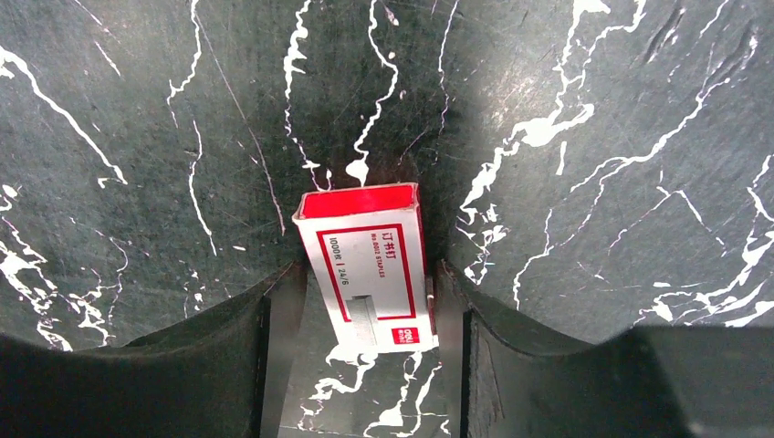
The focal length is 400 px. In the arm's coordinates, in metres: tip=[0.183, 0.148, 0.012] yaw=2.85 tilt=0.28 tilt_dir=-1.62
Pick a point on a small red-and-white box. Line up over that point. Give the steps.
Small red-and-white box: at (359, 224)
Where the gripper would land: (366, 269)
Error right in the image ≈ 0.000 m
Error up in the image ≈ 0.030 m
Image right, in the arm's axes = (cos(yaw), sin(yaw)) = (cos(2.85), sin(2.85)) = (-0.958, 0.287)
Image up, in the arm's axes = (-sin(yaw), cos(yaw)) = (-0.287, -0.958)
Move = error right × image right + error up × image up = 0.000 × (-0.958, 0.287) + 0.030 × (-0.287, -0.958) = (-0.009, -0.029) m
Goal = tip + move = (0.183, 0.148) + (-0.009, -0.029) = (0.174, 0.119) m
Distance to move = √((-0.009)² + (-0.029)²) = 0.030 m
Lined up before the move (within 0.02 m)? 0.030 ≥ 0.02, so no
